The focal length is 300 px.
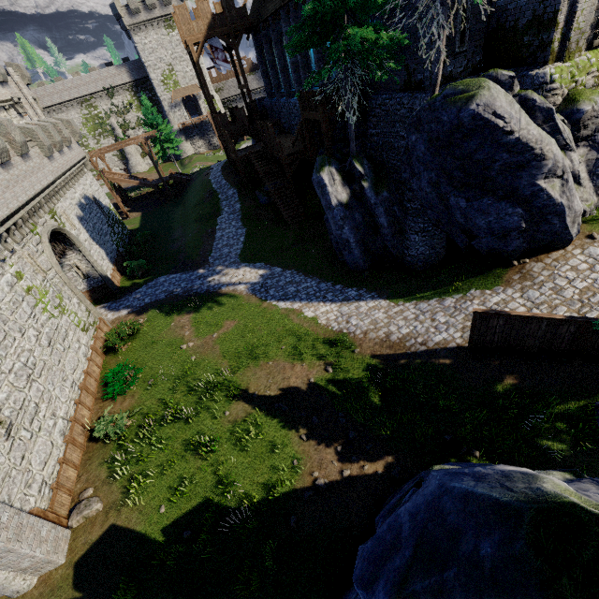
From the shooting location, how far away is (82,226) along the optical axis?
23.5m

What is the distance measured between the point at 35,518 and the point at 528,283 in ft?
63.2

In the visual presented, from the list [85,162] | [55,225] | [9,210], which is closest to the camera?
[9,210]

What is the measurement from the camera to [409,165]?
13.8 m

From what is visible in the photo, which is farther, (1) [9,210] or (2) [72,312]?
(2) [72,312]

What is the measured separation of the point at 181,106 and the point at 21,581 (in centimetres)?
6553

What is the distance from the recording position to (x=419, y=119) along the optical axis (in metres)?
11.3

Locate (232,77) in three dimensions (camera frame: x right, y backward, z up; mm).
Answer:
(-12841, -57469, 42653)

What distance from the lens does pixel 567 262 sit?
1166 centimetres

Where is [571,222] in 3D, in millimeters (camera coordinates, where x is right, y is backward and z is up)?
(10050, -11070, 2854)

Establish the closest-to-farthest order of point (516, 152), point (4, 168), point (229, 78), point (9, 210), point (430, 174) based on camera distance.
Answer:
point (516, 152), point (430, 174), point (9, 210), point (4, 168), point (229, 78)

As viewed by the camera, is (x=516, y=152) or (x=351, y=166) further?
(x=351, y=166)

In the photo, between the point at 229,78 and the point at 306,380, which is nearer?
the point at 306,380

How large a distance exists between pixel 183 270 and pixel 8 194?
10.8 metres

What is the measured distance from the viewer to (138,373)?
53.3 feet

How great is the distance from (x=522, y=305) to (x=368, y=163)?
36.5 feet

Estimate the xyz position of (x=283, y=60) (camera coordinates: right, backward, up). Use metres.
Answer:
(-1.46, -26.64, 21.27)

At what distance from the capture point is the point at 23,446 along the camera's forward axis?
35.5 ft

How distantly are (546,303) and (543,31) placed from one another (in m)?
10.4

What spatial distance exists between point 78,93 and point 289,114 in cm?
4673

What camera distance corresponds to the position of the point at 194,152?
2360 inches

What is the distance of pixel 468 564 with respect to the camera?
4184 mm

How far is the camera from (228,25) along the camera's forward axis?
26484 millimetres
